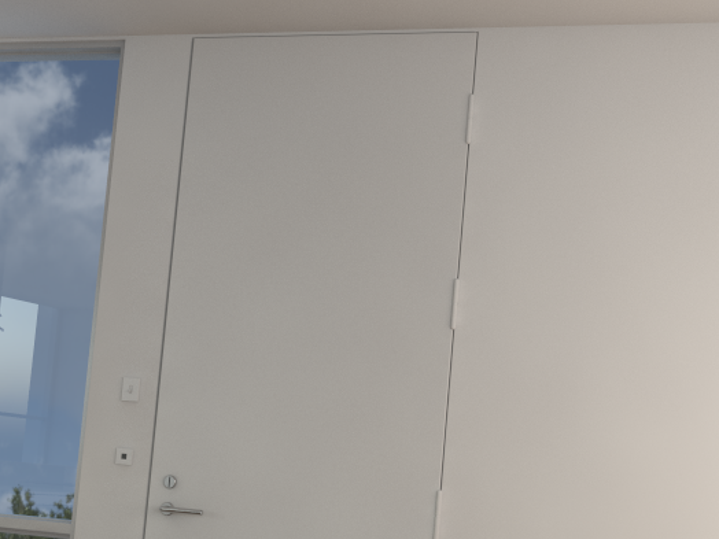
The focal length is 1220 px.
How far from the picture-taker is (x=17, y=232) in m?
3.96

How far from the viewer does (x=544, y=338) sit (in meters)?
3.33

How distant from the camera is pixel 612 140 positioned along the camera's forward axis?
3.38m

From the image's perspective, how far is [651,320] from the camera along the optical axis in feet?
10.7

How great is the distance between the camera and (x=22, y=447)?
3.81 m

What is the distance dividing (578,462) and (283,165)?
1.23m

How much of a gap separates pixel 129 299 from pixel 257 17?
917 mm

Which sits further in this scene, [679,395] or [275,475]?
[275,475]

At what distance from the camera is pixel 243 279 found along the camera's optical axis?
3621 mm

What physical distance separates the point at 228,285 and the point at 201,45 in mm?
753

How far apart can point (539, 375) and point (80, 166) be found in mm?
1634

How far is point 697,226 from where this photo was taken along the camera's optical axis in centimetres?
326

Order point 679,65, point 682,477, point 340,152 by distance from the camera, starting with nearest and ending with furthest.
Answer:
1. point 682,477
2. point 679,65
3. point 340,152

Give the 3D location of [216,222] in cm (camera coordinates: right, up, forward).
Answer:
(-43, 14, 368)

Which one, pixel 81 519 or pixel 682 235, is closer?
pixel 682 235

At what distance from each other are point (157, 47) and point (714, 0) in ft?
5.48

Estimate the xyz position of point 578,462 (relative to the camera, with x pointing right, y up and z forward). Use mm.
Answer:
(590, -520, 3230)

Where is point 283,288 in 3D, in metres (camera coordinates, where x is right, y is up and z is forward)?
(-0.22, -0.06, 3.58)

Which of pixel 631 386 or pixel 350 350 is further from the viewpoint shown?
pixel 350 350

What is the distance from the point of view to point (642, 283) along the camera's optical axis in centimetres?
328

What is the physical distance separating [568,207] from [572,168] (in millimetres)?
112

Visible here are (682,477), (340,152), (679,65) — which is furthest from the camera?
(340,152)

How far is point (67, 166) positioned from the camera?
13.0ft
